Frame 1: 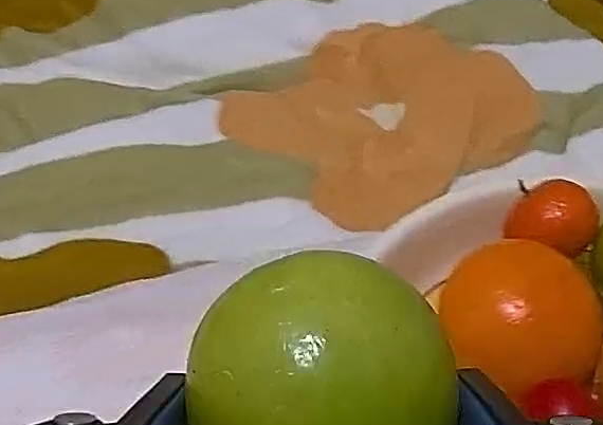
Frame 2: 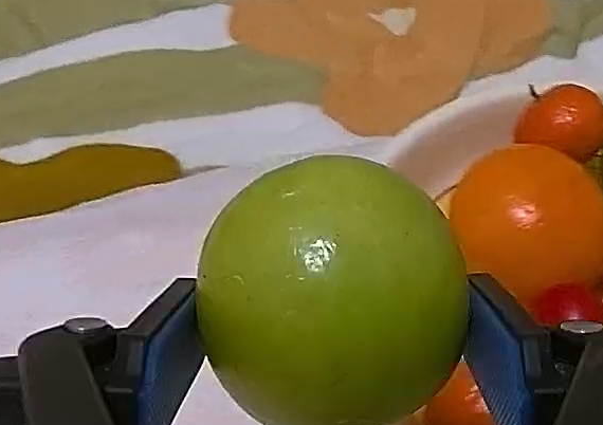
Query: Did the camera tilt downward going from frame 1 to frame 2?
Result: yes
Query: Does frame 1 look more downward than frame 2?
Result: no
